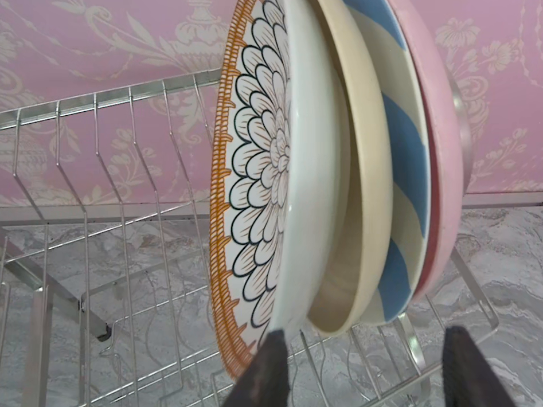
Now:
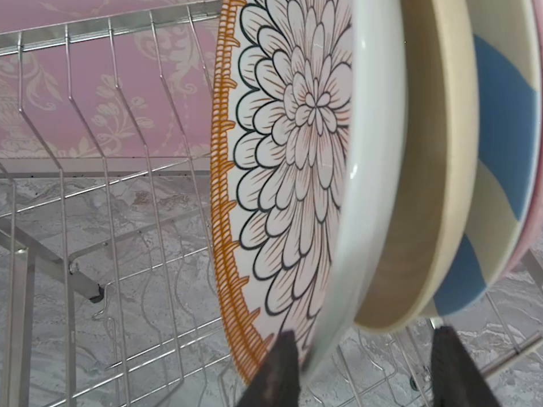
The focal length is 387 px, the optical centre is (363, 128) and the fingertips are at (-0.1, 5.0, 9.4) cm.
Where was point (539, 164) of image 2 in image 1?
[428, 198]
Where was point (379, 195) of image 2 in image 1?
[314, 224]
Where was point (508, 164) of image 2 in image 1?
[417, 197]
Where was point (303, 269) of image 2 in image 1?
[280, 288]
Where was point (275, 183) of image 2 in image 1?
[263, 220]
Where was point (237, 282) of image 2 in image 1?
[229, 304]
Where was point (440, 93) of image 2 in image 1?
[355, 148]
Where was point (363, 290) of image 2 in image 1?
[310, 297]
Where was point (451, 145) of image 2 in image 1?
[362, 186]
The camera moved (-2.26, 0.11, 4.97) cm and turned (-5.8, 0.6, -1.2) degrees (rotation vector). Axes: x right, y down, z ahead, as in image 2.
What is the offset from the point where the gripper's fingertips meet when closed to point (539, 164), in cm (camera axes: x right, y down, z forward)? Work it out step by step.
Match in image 1: (428, 198)
Lens distortion: small
Without the rotation = (428, 198) rotated by (5.8, -0.6, 1.2) degrees = (422, 159)
Parallax in x = 422 - 539 = -117 px
Pixels from centre = 422 - 363 = 59 px
Depth = (focal length × move right - pixels from centre × move ahead) / parallax = (387 × (-2.26) - 59 × 4.97) / (-117) = (-874.62 - 293.23) / (-117) = -1167.85 / (-117) = 10.0 cm
Right of the camera = (x - centre x) × depth / focal length = (539 - 363) × 10.0 / 387 = 4.5 cm
Down from the camera = (y - centre y) × depth / focal length = (164 - 128) × 10.0 / 387 = 0.9 cm
Offset = (right, down, depth) - fingertips = (4.5, 0.9, 10.0) - (-0.1, 5.0, 9.4) = (4.6, -4.1, 0.6) cm
Between the fingers? no
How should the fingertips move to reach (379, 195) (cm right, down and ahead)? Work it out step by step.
Match in image 1: (314, 224)
Lens distortion: small
Without the rotation = (314, 224) rotated by (5.8, -0.6, 1.2) degrees = (309, 182)
Parallax in x = 309 - 379 = -70 px
Pixels from centre = 309 - 363 = -54 px
Depth = (focal length × move right - pixels from centre × move ahead) / parallax = (387 × (-2.26) - (-54) × 4.97) / (-70) = (-874.62 - (-268.38)) / (-70) = -606.24 / (-70) = 8.7 cm
Right of the camera = (x - centre x) × depth / focal length = (379 - 363) × 8.7 / 387 = 0.4 cm
Down from the camera = (y - centre y) × depth / focal length = (195 - 128) × 8.7 / 387 = 1.5 cm
Offset = (right, down, depth) - fingertips = (0.4, 1.5, 8.7) - (-0.1, 5.0, 9.4) = (0.5, -3.5, -0.7) cm
Between the fingers? no
